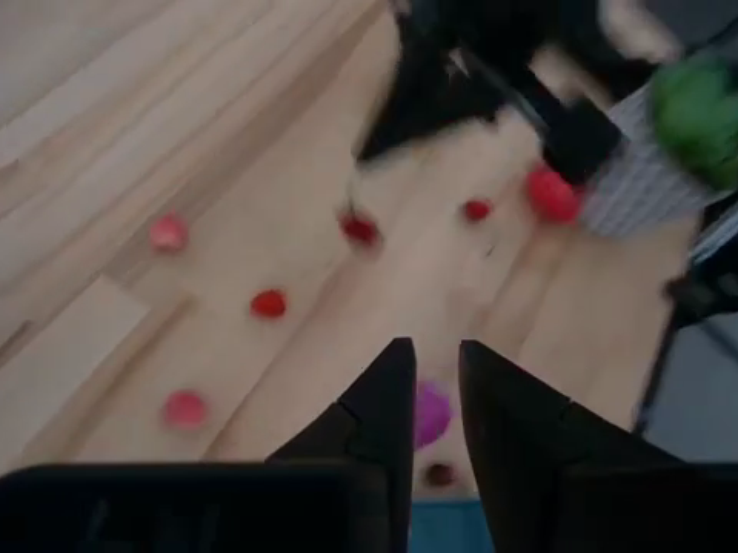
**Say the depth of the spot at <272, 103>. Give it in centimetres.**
Approximately 45.0 centimetres

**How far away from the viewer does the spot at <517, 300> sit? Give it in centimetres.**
Approximately 49.0 centimetres

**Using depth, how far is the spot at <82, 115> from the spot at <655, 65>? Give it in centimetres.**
Approximately 60.8 centimetres

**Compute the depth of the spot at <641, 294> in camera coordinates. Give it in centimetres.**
Approximately 55.7 centimetres

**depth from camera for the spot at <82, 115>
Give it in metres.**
Approximately 0.388 metres

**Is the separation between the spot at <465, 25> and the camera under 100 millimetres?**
No

